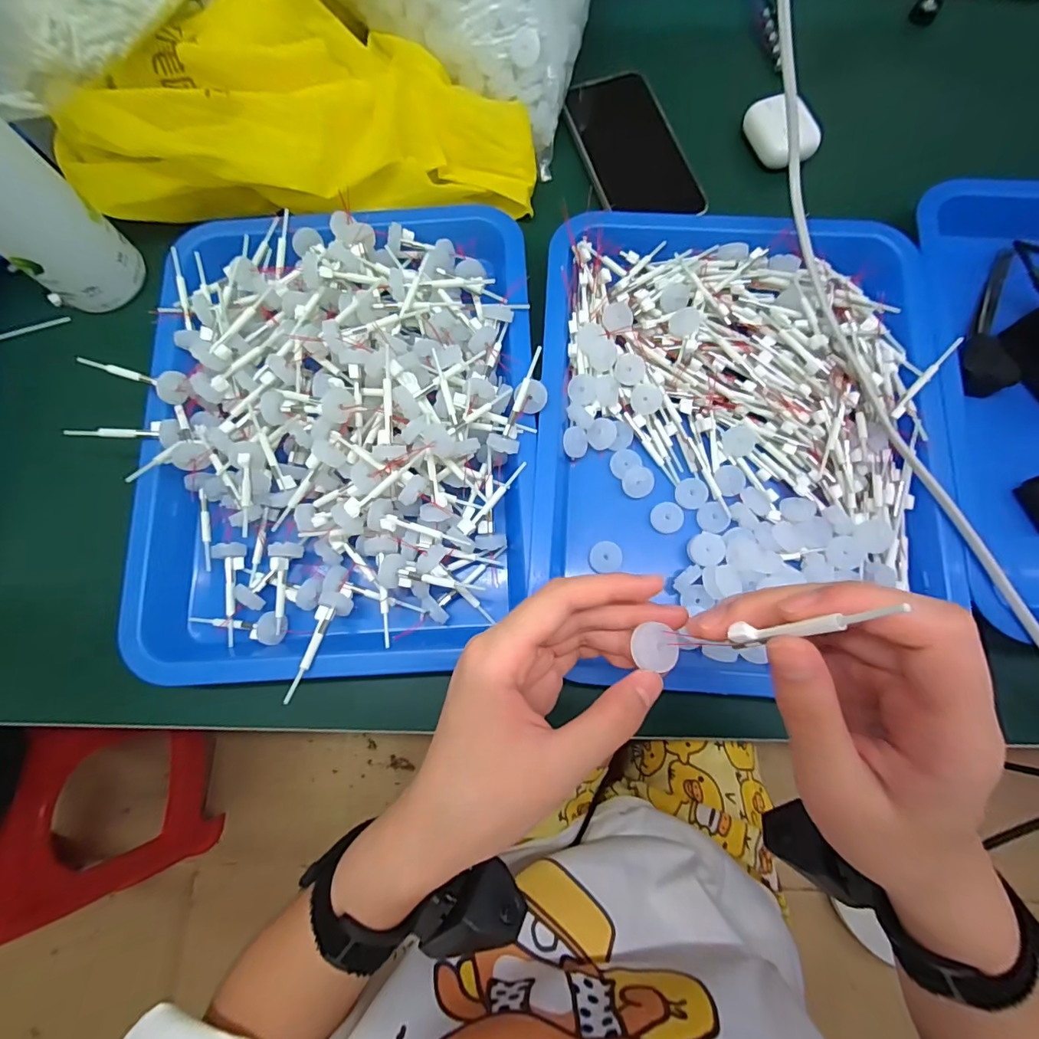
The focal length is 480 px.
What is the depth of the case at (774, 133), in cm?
38.2
